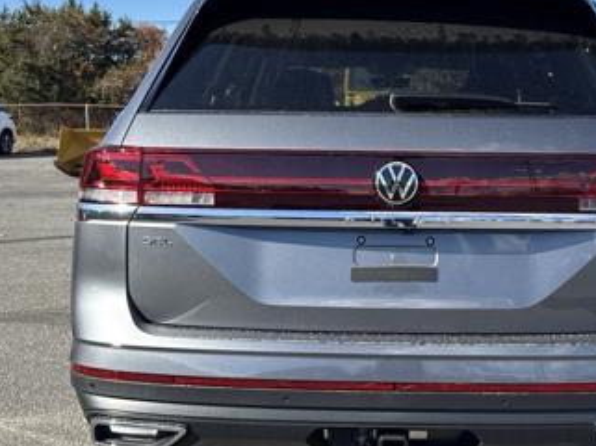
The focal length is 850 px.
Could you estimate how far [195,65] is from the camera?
295cm

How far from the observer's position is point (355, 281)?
8.10 ft

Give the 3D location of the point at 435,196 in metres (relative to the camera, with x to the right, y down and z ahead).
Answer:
(0.40, -0.08, 2.44)

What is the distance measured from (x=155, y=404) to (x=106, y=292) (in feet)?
1.18

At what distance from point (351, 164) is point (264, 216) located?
30 centimetres

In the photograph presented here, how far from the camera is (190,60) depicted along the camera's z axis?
2972 millimetres

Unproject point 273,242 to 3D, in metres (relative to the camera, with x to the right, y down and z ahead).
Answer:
(-0.07, 0.06, 2.51)

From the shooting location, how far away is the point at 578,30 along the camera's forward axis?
2.99 meters

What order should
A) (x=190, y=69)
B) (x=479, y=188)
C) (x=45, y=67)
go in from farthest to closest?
(x=45, y=67) → (x=190, y=69) → (x=479, y=188)

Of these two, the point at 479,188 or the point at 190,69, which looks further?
the point at 190,69

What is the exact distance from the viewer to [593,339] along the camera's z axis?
7.98ft

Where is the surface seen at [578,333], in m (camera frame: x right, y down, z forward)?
(0.82, 0.32, 2.44)

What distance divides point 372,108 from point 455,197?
436 millimetres

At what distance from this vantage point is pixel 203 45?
3.03 metres

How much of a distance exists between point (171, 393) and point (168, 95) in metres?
0.95

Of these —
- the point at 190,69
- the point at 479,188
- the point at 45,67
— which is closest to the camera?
the point at 479,188

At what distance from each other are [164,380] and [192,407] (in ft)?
0.38

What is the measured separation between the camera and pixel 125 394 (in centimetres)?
261

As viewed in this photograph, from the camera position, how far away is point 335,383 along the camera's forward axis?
8.12ft

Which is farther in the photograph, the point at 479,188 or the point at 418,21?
the point at 418,21

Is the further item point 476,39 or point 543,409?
point 476,39

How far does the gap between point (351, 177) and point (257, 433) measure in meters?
0.79

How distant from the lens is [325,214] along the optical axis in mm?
2471
